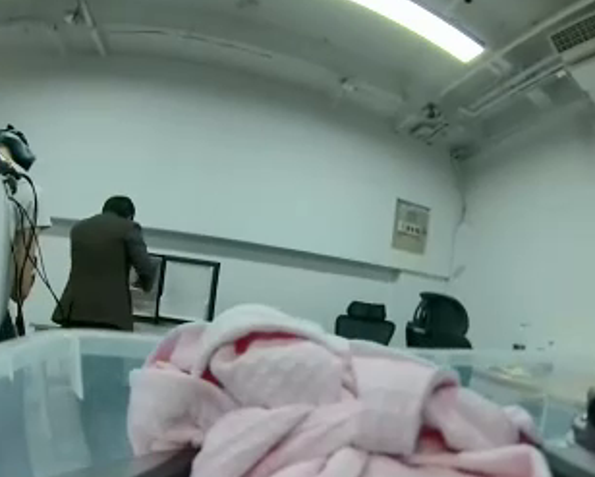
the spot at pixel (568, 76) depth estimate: 187.3cm.
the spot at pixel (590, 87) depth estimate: 140.5cm.
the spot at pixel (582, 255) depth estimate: 162.6cm.
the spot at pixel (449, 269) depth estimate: 309.6cm.
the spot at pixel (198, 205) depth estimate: 265.2cm.
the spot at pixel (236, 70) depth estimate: 284.0cm.
